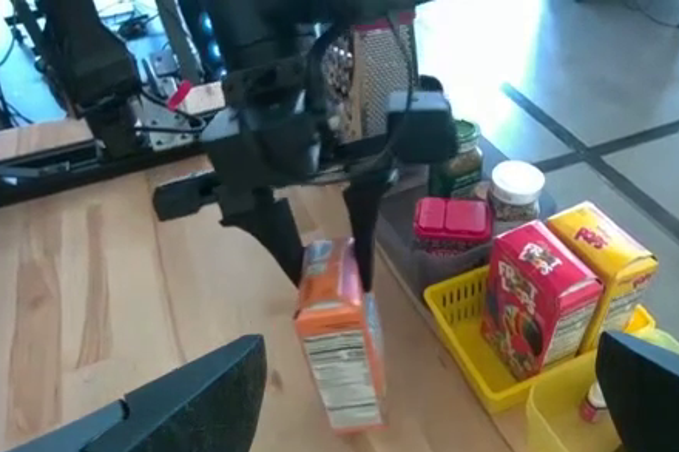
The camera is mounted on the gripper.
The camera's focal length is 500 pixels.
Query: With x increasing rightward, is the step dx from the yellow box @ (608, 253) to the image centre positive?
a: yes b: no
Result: b: no
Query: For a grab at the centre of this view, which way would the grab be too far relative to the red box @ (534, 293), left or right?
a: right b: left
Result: b: left
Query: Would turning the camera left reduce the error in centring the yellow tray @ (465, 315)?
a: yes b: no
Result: b: no
